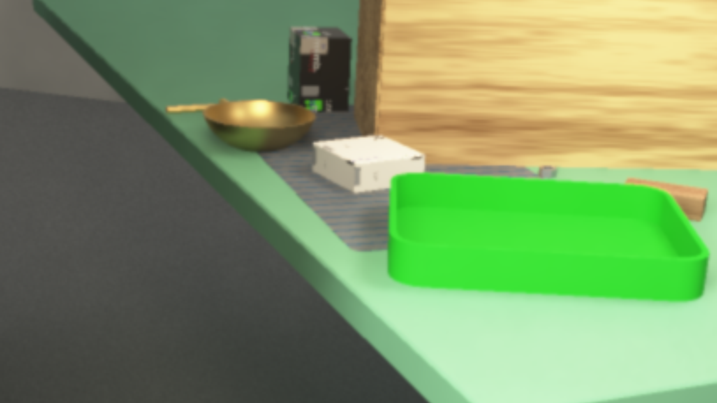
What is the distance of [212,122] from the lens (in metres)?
1.27

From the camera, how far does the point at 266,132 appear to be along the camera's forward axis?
1.26 meters

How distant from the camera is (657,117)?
129.4 cm

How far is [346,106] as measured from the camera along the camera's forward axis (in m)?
1.47

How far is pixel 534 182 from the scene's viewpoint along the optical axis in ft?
3.70

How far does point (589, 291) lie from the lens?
37.62 inches

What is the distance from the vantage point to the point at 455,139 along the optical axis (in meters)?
1.28

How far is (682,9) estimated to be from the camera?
126.2 centimetres

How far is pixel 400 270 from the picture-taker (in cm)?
96.2
